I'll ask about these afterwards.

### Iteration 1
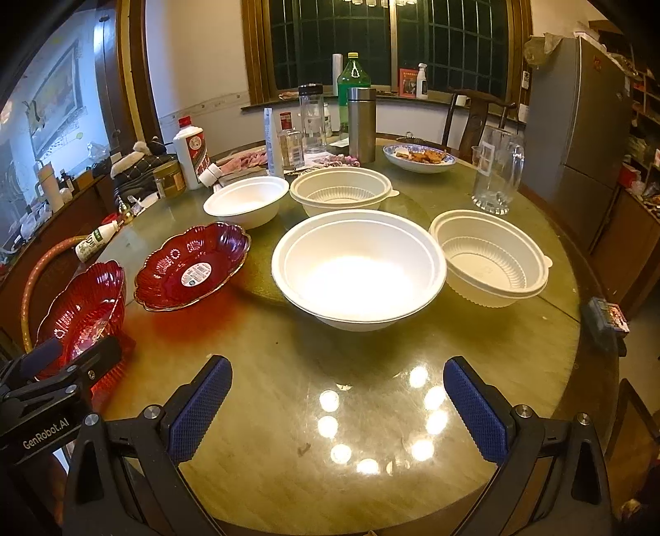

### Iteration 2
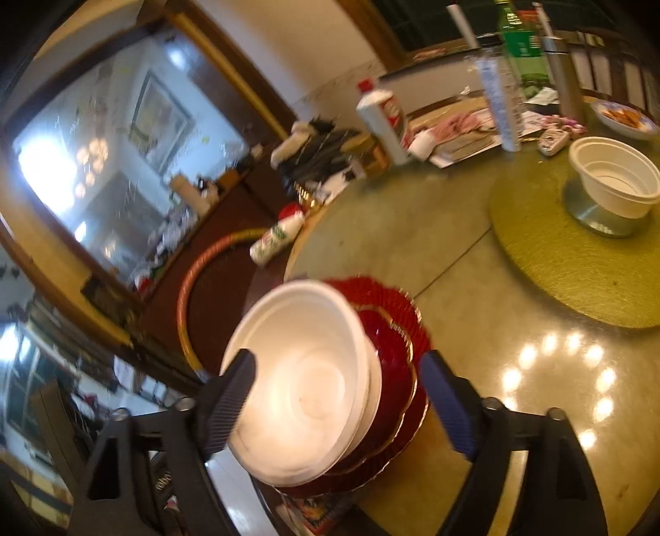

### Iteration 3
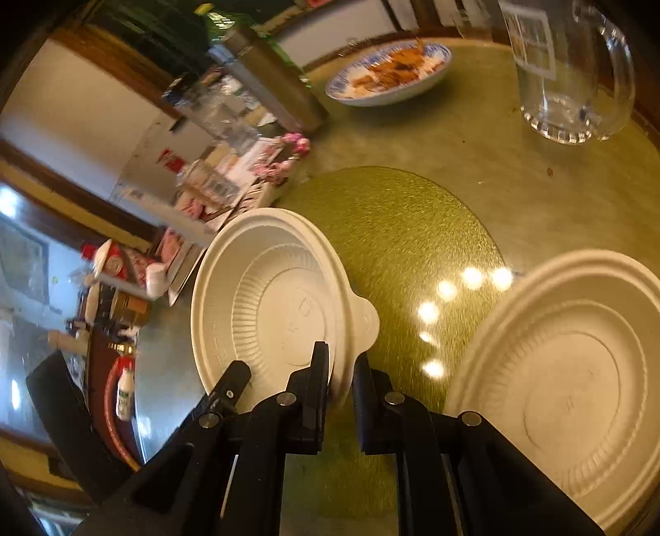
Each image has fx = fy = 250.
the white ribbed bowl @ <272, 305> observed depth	0.186 metres.
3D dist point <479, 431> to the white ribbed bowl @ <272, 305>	0.159 metres.
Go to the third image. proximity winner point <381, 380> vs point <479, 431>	Point <479, 431>.
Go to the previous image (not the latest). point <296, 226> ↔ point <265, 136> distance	1.260 metres.
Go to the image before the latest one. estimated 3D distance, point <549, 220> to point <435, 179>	0.235 metres.
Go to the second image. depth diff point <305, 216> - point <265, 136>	-0.840 metres.
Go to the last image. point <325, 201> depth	0.248 metres.
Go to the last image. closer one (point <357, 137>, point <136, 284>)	Point <357, 137>.
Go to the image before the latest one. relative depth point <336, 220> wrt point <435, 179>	0.071 metres.
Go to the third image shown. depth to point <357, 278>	0.200 metres.
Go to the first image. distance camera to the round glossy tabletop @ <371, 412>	0.204 metres.
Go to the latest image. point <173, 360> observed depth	0.333 metres.
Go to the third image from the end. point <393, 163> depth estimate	0.534 metres.
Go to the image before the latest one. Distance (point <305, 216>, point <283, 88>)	1.657 metres.
